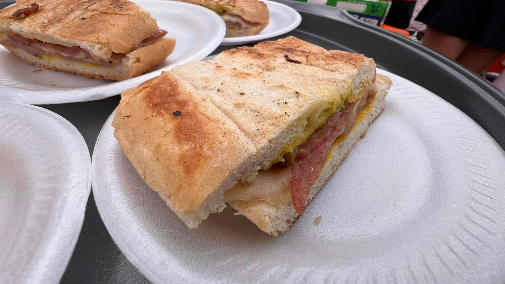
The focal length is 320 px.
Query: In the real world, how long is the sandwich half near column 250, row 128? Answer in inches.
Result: About 5.1 inches.
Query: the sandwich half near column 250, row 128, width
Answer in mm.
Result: Looks like 92 millimetres.
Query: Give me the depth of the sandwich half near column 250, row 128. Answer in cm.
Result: Its depth is about 14.3 centimetres.
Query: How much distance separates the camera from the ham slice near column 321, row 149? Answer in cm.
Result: Its depth is about 16.8 centimetres.
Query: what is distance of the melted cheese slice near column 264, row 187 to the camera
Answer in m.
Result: Maybe 0.147 metres.
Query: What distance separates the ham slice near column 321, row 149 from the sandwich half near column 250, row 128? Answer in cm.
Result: Around 4.6 centimetres.
